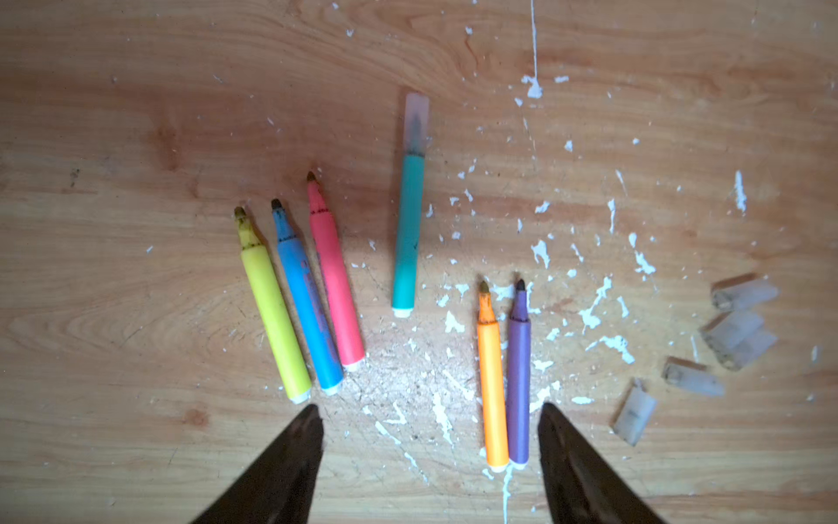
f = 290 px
Would pushing the yellow pen at pixel (254, 252) to the right, as seen from the camera, move it toward the orange pen at pixel (487, 324)?
Answer: Yes
If this photo were flipped horizontally, left to right, would the yellow pen at pixel (254, 252) be on the left or right side of the orange pen at pixel (487, 324)?
Answer: Right
If the image is read out row by row starting from the top, is the yellow pen at pixel (254, 252) reached before the teal-green pen at pixel (417, 102)?
Answer: No
Suppose the image is rotated 180 degrees. Which of the teal-green pen at pixel (417, 102) or the yellow pen at pixel (254, 252) would end up nearer the bottom edge?
Answer: The teal-green pen
